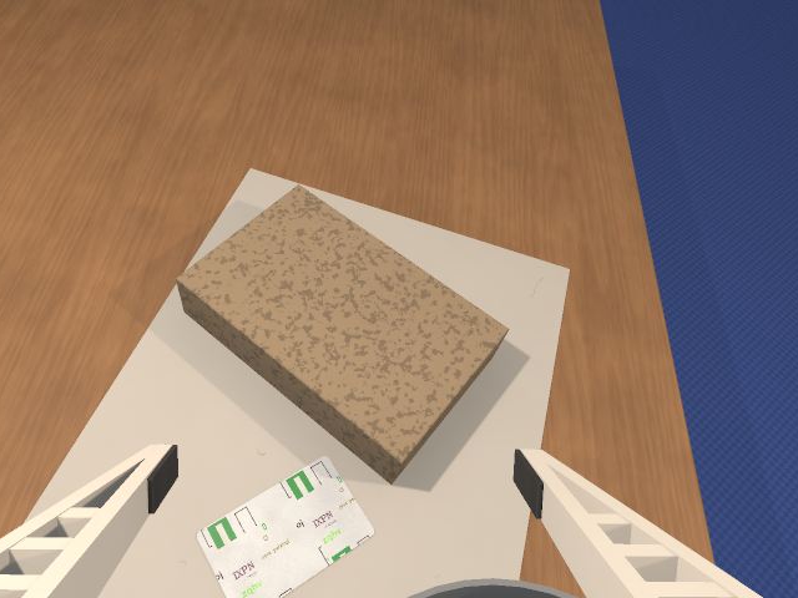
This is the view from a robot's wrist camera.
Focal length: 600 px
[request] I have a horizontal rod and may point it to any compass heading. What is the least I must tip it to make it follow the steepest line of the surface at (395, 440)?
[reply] 0°
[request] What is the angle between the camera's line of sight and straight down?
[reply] 35°
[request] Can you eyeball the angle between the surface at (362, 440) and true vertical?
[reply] 0°
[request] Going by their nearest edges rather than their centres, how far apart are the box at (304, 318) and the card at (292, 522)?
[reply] 12 millimetres
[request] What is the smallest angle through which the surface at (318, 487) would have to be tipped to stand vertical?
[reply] 90°
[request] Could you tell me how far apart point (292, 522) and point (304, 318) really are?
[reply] 119 millimetres
